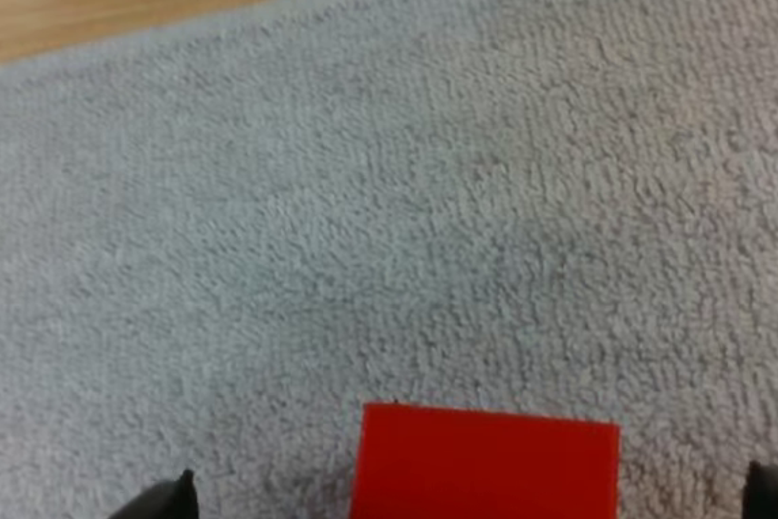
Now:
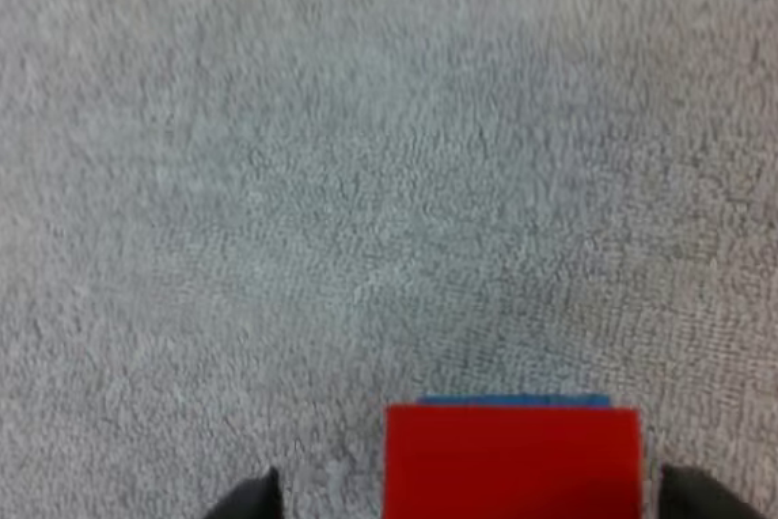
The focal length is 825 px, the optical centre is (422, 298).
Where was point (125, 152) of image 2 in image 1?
out of view
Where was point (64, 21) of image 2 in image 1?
out of view
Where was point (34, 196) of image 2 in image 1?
out of view
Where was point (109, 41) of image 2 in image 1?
out of view
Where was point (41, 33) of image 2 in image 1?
out of view
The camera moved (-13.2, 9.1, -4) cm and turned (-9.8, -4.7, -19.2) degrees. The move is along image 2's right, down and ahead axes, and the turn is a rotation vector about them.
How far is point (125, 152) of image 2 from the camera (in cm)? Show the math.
Same point in image 1: out of view, so can't triangulate
Depth by eye: about 24.1 cm
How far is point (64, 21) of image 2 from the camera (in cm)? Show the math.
Same point in image 1: out of view, so can't triangulate
Depth by eye: about 25.3 cm
